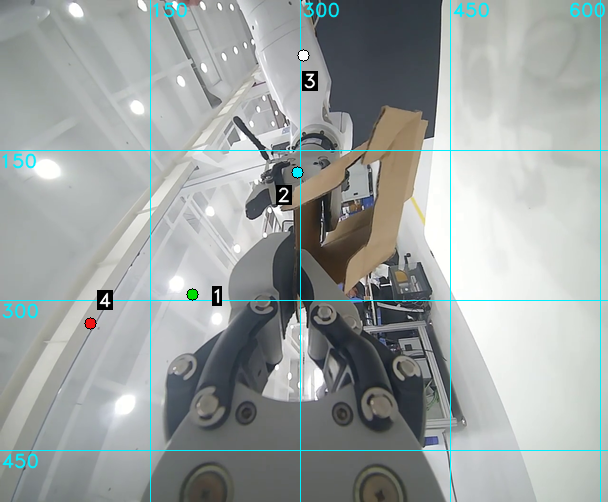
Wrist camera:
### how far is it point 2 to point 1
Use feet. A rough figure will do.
18 ft.

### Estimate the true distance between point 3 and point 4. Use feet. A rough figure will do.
17 ft.

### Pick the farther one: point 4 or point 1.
Point 1.

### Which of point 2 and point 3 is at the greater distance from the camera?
Point 3.

